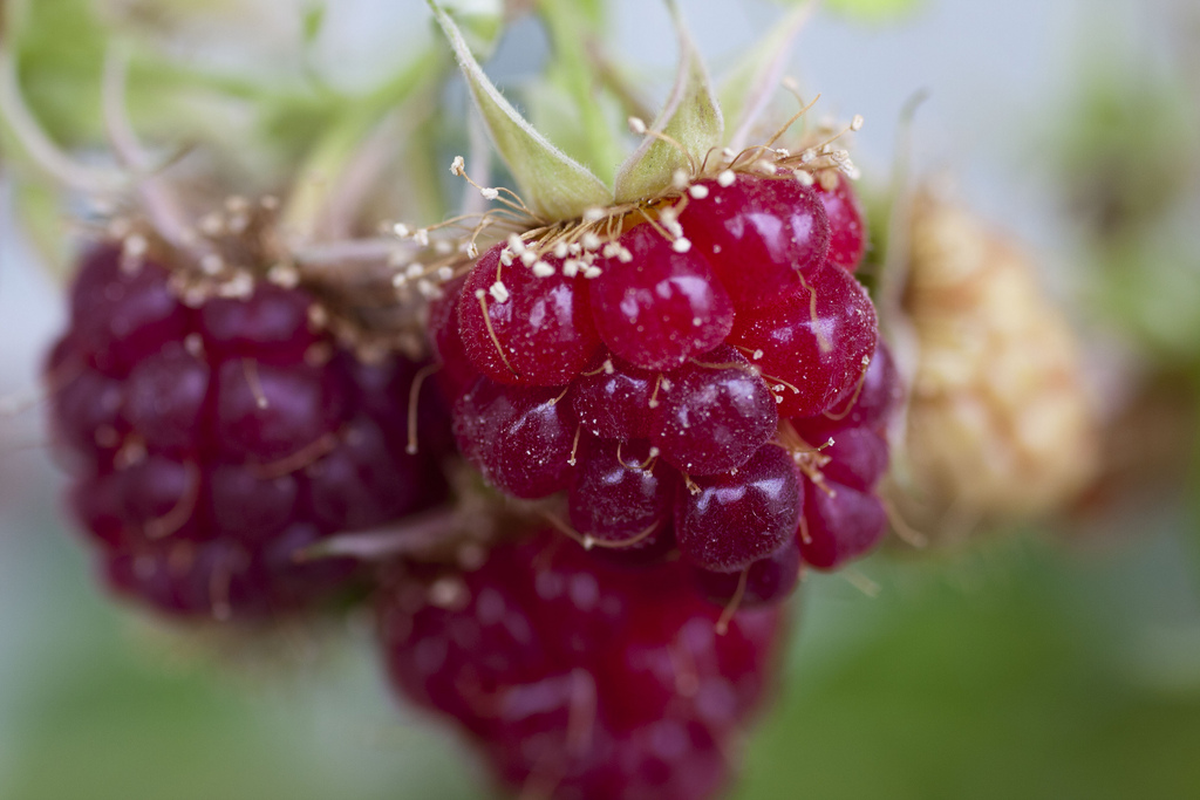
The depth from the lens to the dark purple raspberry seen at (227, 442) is 7 cm.
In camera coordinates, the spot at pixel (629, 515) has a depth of 6 cm.
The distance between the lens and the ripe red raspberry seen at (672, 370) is 5 cm.
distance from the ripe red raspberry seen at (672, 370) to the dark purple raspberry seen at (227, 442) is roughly 2 cm
